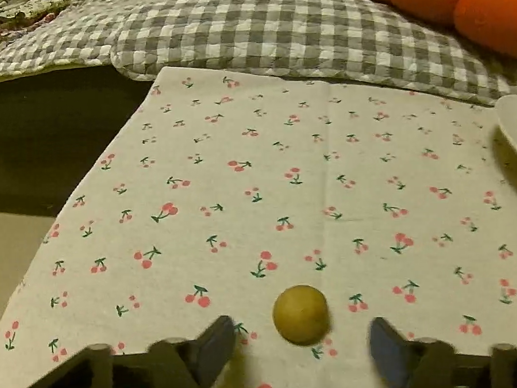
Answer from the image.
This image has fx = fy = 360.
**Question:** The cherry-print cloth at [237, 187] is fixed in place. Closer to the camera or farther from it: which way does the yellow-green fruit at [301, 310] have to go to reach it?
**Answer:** Farther

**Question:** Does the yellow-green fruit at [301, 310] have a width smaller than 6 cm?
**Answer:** Yep

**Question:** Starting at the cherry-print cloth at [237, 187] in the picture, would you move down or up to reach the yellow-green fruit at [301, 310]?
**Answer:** Down

